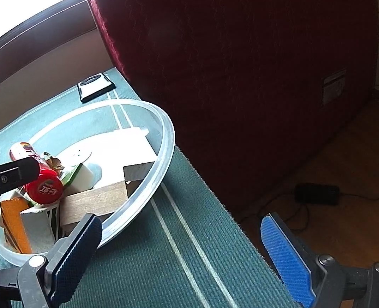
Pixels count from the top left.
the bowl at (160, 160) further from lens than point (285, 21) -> no
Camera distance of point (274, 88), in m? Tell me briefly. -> The range from the camera to point (274, 88) is 0.672 metres.
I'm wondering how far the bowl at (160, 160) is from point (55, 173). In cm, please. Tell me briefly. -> The 3D distance between point (55, 173) and the bowl at (160, 160) comes to 8.8 centimetres.
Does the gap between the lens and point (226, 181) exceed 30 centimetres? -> yes
